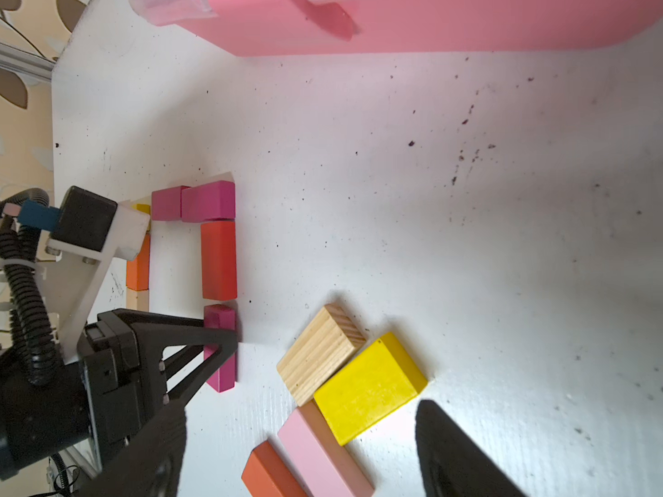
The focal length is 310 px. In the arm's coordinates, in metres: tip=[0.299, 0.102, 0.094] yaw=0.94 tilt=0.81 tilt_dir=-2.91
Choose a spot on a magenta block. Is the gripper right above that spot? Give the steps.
Magenta block: pixel (219, 315)
Spot straight below the gripper: (388, 361)
Gap right in the image ~ -0.140 m
Gap up in the image ~ 0.005 m
Image right, in the arm's axes = (cos(yaw), sin(yaw)) = (cos(0.94), sin(0.94)) = (0.590, 0.808)
Image up, in the arm's axes = (-sin(yaw), cos(yaw)) = (-0.808, 0.590)
Move = gap right * image right + gap up * image up = -0.140 * (0.590, 0.808) + 0.005 * (-0.808, 0.590) = (-0.087, -0.110) m
Goal = tip + move = (0.299, 0.102) + (-0.087, -0.110) = (0.212, -0.008) m
Distance to move = sqrt((-0.087)**2 + (-0.110)**2) = 0.140 m
Lined up (within 0.02 m)? 0.140 >= 0.02, so no
